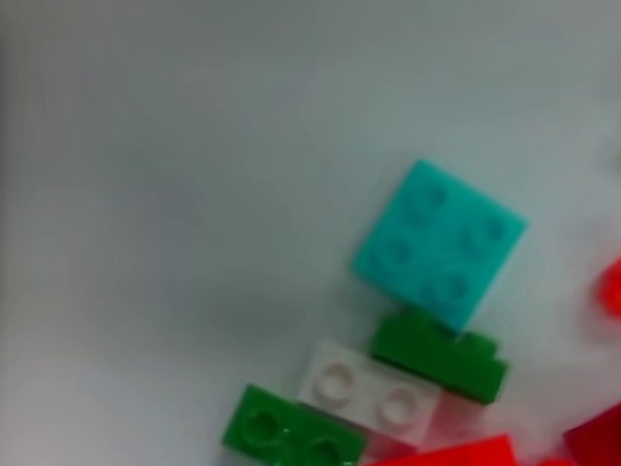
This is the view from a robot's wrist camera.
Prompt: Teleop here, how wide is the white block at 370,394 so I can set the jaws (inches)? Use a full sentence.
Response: In reality, the white block at 370,394 is 0.6 inches wide.

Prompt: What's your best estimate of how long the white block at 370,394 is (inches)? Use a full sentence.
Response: The length of the white block at 370,394 is about 1.2 inches.

